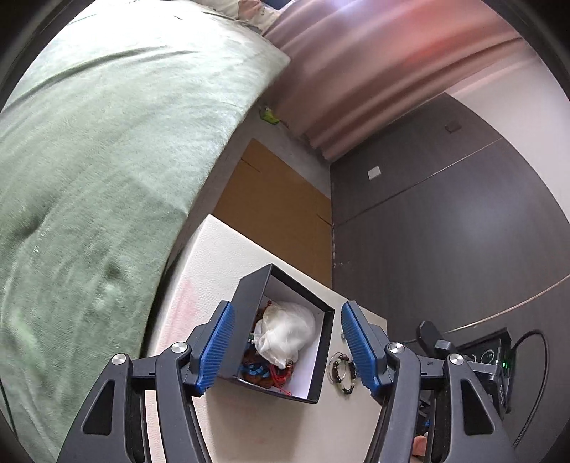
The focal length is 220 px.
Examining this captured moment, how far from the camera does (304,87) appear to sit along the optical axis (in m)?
1.10

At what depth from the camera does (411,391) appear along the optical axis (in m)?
0.05

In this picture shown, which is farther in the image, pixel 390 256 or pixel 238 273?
pixel 390 256

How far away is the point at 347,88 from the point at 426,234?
0.97 m

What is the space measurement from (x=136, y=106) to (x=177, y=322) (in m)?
0.30

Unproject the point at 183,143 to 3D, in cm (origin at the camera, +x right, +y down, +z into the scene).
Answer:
(-14.2, -14.3, 25.4)

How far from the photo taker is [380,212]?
1.05 metres

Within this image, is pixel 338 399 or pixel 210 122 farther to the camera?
pixel 210 122

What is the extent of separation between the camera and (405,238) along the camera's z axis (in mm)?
864

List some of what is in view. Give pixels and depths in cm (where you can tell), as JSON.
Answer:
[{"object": "red cord bracelet", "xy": [278, 377]}, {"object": "white table", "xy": [214, 256], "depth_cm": 22.8}, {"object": "white sheer pouch", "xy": [287, 333], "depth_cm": 20.4}, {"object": "black jewelry box", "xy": [322, 360], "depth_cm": 20.7}, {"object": "green bed", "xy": [89, 178]}, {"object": "dark bead bracelet", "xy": [342, 369]}]

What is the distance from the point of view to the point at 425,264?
28.94 inches

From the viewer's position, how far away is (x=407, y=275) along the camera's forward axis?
0.78m

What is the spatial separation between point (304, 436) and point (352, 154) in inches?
65.29

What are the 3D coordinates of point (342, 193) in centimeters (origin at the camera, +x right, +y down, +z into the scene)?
(36.6, -35.1, 136.4)

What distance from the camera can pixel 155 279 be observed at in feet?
0.59

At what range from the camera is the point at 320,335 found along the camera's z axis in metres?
0.23

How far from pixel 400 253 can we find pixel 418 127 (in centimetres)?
88.1

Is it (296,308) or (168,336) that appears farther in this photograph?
(296,308)
